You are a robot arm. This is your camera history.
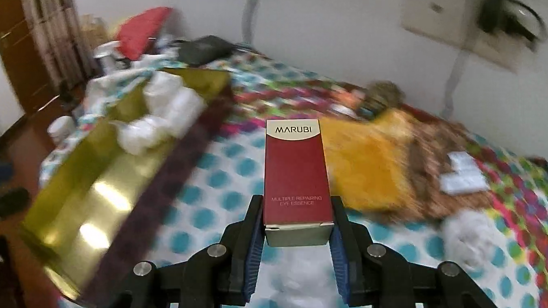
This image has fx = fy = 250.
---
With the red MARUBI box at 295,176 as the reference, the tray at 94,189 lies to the left in the picture.
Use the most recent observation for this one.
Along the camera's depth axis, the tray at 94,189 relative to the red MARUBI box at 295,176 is farther.
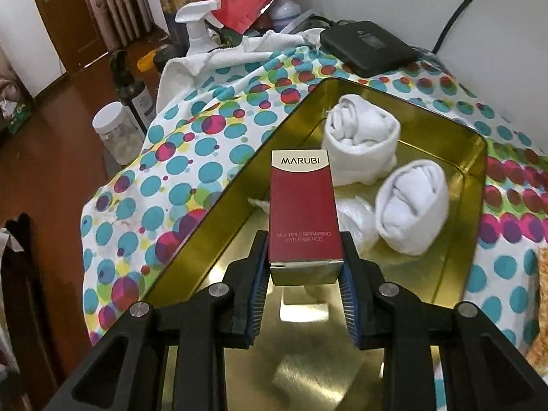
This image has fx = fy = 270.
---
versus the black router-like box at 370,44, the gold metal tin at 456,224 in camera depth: closer
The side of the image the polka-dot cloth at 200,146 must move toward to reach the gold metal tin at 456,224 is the right.
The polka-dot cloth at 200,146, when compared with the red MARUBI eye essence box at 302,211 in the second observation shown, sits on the left.
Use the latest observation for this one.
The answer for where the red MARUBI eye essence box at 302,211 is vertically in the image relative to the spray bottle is down.
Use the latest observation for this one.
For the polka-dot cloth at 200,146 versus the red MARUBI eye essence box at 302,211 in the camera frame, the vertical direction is up.
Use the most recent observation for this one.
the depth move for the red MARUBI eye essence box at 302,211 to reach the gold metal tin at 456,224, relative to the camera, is farther
